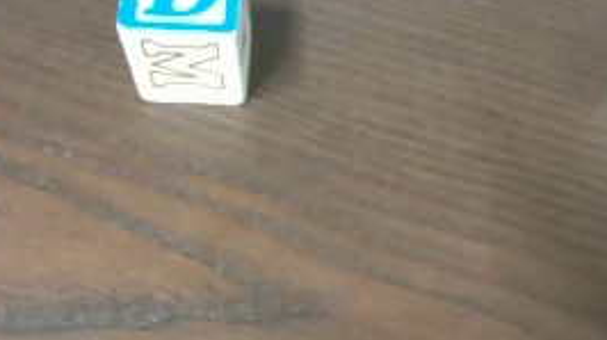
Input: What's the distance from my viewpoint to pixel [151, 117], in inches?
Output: 8.7
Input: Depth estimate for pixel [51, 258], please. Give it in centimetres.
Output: 19.9
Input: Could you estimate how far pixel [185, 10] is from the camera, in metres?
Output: 0.203
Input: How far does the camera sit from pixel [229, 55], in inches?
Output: 8.1
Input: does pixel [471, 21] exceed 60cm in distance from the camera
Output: nope
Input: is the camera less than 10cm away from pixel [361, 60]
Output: nope
